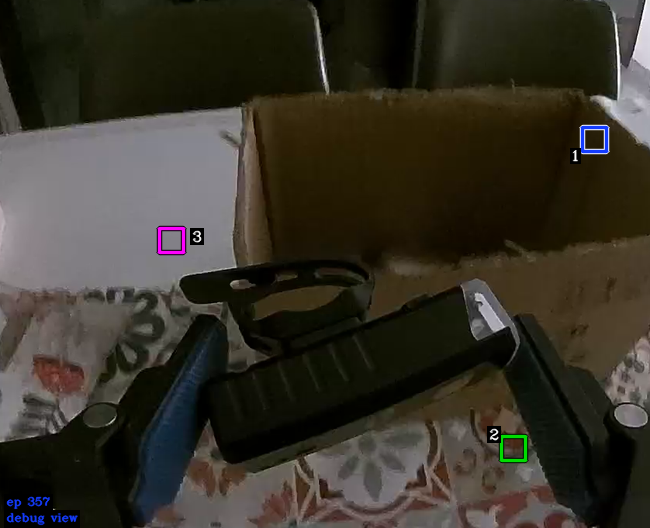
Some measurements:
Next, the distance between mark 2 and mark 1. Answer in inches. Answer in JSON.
{"estimate_in": 8.3}
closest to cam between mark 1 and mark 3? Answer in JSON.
{"estimate": "mark 1"}
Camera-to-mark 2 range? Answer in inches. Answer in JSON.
{"estimate_in": 10.5}
